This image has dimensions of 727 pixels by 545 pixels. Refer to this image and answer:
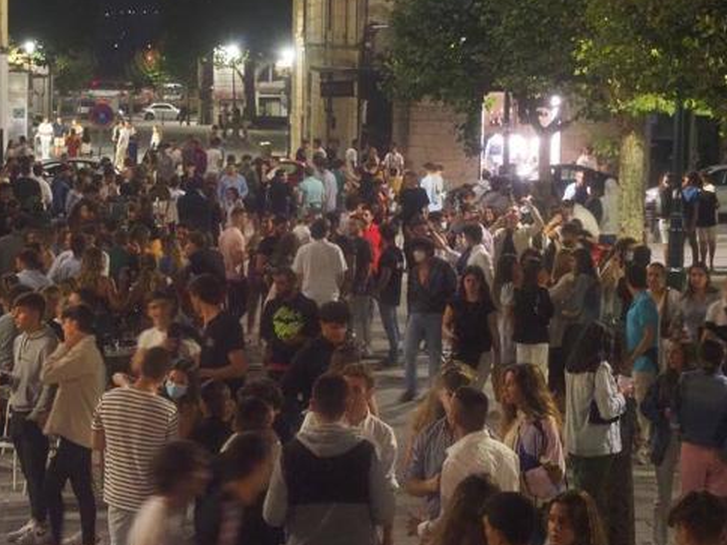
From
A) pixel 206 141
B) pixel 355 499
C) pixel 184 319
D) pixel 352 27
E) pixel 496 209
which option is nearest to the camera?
pixel 355 499

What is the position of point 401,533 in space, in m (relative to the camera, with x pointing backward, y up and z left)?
(-12.69, -1.75, -0.26)

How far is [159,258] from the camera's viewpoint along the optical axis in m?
19.3

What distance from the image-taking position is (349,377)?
1055cm

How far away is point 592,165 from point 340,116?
13031mm

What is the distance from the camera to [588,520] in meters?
7.71

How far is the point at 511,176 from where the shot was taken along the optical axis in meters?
34.7

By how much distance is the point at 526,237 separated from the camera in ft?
67.2

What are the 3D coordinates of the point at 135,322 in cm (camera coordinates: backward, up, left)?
(-1620, -42, 194)

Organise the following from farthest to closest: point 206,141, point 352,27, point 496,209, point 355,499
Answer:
point 206,141
point 352,27
point 496,209
point 355,499

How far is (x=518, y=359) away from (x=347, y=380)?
616 centimetres

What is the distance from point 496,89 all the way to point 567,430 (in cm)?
2654

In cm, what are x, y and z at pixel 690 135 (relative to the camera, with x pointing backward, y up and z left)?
(-3955, 284, -680)

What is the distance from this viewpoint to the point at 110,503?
10.4 metres

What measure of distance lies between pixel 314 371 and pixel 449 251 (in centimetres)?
840

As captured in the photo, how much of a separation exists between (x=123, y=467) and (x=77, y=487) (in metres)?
1.54

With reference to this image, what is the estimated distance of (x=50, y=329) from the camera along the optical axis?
41.9 feet

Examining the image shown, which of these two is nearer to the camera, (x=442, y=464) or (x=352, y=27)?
(x=442, y=464)

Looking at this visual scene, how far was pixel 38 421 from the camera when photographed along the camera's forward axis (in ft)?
39.7

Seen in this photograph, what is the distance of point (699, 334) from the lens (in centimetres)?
1452

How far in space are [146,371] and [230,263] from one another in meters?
9.97

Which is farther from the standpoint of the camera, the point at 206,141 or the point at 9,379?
the point at 206,141

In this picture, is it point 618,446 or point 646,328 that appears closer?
point 618,446
